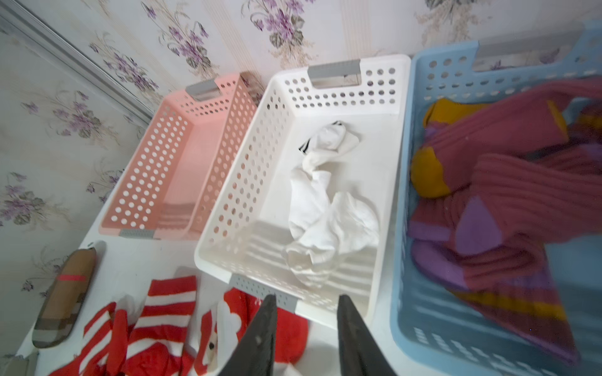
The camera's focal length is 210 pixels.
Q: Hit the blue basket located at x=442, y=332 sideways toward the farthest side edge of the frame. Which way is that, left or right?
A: left
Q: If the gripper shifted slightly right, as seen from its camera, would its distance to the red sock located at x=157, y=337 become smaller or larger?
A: larger
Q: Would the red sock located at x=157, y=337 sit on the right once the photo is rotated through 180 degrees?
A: yes
